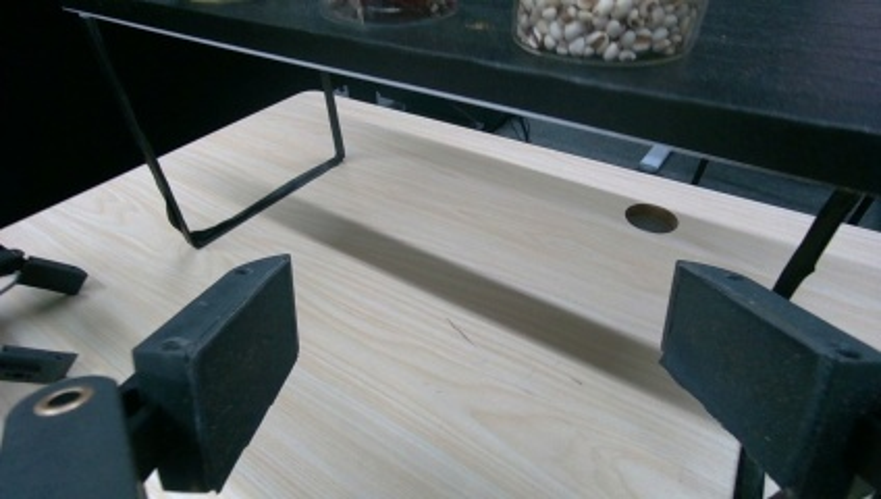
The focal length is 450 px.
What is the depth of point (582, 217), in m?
0.45
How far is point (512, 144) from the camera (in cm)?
57.2
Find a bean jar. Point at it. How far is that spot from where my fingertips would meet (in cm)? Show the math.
Where the fingertips would meet: pixel (475, 275), depth ~ 11.2 cm
Bean jar: pixel (603, 32), depth ~ 14.0 cm
Forward = object depth - fingertip depth = 14.0 - 11.2 = 2.8 cm
Right of the fingertips ~ 4.2 cm
Down from the fingertips ~ -7.4 cm
Straight-line distance = sqrt(forward**2 + right**2 + down**2) = sqrt(2.8**2 + 4.2**2 + (-7.4)**2) = 9.0 cm
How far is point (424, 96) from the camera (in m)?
1.88
